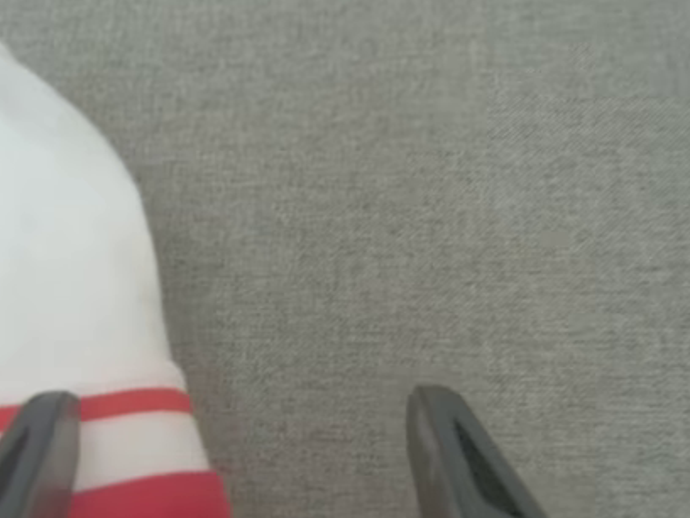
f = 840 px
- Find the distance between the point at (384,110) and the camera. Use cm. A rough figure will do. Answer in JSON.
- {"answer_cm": 21}
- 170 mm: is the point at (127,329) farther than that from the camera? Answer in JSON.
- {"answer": false}
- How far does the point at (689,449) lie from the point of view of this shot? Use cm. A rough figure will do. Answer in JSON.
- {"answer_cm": 17}
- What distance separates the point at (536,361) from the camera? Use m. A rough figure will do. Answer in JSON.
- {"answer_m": 0.18}
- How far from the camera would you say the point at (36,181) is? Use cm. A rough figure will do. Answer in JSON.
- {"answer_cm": 14}
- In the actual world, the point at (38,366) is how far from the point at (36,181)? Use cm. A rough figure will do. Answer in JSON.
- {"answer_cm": 3}
